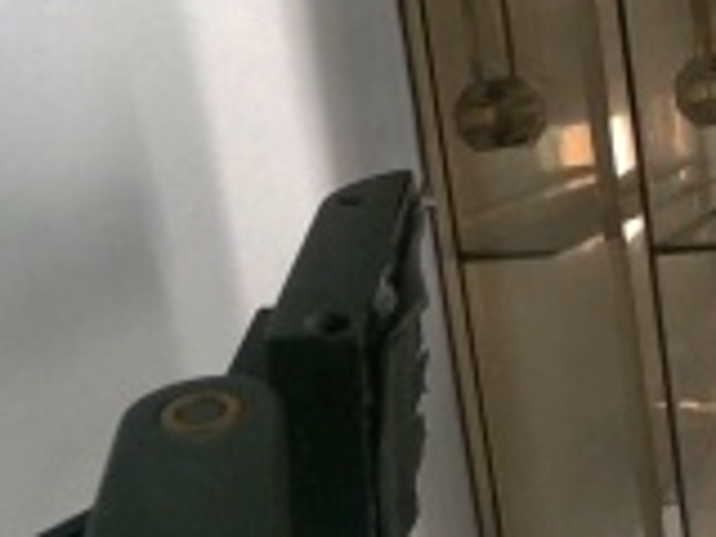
What is the distance between the camera and the surface at (64, 123)? [millimeters] Roughly is fine. Format: JSON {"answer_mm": 113}
which of the surface at (69, 42) and the surface at (660, 413) does the camera see from farther away
Format: JSON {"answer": "surface at (660, 413)"}
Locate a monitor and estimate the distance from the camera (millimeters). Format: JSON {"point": null, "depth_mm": null}
Straight-line distance, the drawer box near (709, 64) to the surface at (190, 158)? [millimeters] Roughly is fine. Format: JSON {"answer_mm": 71}
